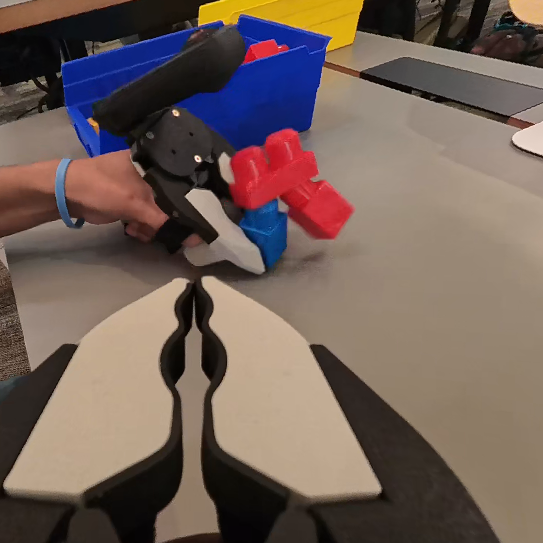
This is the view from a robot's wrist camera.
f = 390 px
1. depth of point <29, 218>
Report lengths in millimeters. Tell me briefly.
Maybe 338 mm.
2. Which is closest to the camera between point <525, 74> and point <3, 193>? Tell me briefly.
That would be point <3, 193>.
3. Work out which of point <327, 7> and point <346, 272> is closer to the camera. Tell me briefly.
Going with point <346, 272>.
